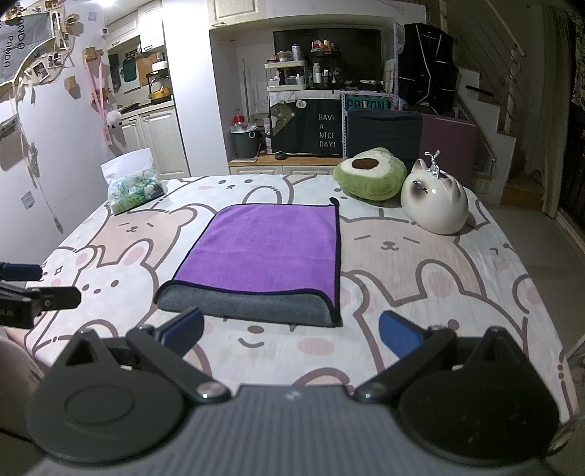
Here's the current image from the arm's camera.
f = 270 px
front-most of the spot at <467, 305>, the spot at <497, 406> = the spot at <497, 406>
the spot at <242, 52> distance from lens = 2.0 meters
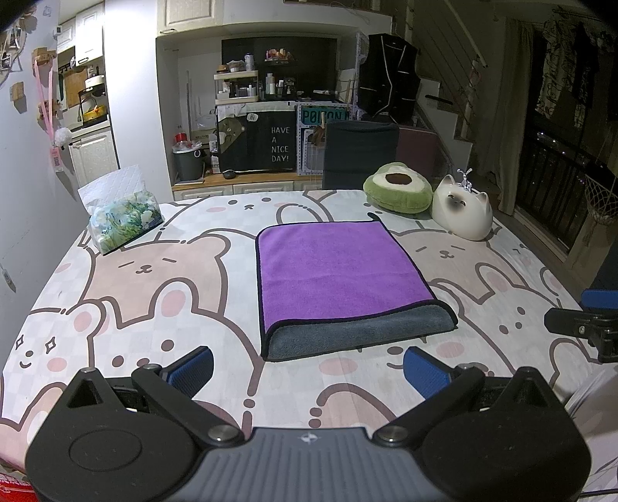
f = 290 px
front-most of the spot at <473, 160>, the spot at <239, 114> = the spot at <239, 114>
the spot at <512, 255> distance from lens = 0.6 meters
